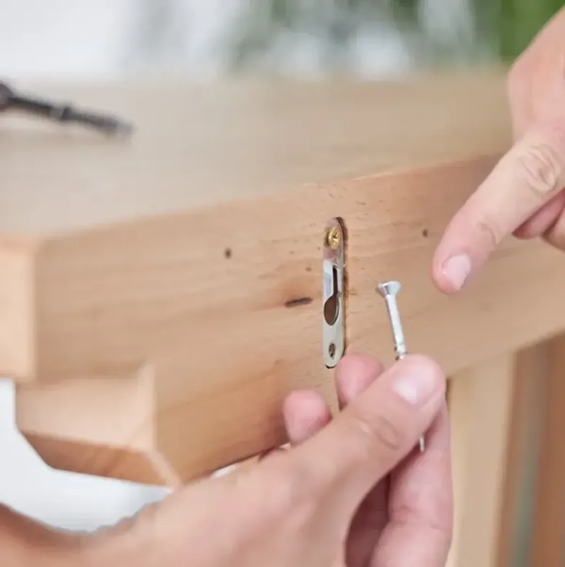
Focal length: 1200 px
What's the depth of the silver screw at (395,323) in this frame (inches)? 16.3 in
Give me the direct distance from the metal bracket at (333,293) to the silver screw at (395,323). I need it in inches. 1.0 in
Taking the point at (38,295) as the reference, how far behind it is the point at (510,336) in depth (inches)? 7.4 in
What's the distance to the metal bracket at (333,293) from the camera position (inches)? 16.7 in
